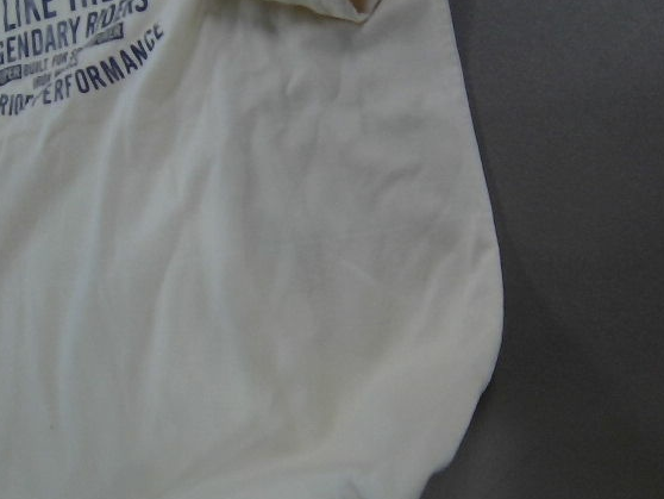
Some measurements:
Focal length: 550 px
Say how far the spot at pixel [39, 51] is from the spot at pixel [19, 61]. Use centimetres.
1.3
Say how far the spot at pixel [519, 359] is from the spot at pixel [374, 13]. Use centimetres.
13.7
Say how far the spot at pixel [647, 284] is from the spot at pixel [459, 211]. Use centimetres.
6.6
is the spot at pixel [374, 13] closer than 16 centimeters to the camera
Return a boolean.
false
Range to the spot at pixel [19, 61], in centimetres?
26.9
